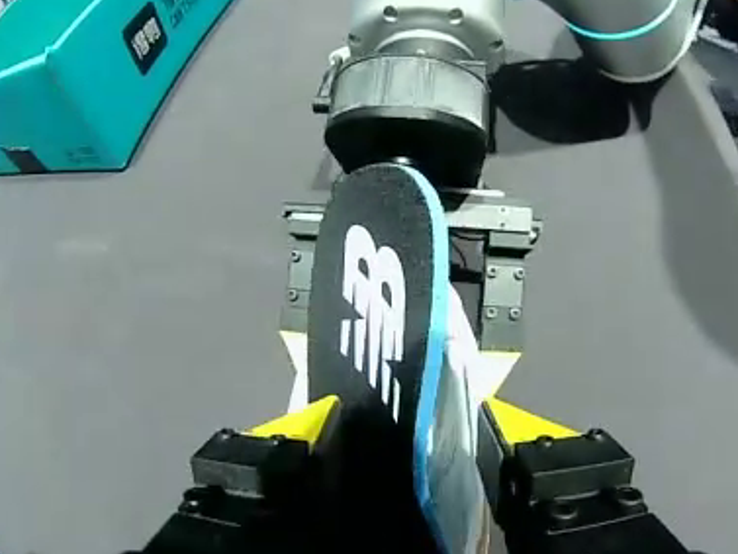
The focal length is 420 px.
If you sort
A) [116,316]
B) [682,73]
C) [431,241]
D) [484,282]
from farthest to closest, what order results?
[682,73] → [116,316] → [484,282] → [431,241]

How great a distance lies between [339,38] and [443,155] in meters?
0.303

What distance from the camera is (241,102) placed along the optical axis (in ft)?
1.150

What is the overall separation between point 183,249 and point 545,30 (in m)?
0.428

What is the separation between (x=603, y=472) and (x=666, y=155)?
0.352 metres

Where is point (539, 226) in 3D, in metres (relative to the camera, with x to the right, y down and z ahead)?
(0.086, -0.025, 0.196)

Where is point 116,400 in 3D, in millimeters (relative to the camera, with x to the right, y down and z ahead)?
(-185, 90, 250)

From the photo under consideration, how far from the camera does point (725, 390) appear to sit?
21.2cm

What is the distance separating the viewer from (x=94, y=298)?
0.283 m

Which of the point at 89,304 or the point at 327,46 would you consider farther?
the point at 327,46

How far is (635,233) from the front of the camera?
269 mm

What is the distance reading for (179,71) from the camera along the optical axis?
37.4 cm

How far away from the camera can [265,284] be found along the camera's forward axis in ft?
0.909

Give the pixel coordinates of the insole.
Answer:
(386,370)

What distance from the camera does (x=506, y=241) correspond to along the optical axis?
190 mm

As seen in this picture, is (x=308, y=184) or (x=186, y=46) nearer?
(x=308, y=184)

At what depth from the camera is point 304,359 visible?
0.210 meters

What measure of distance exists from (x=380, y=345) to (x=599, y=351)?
19.8cm
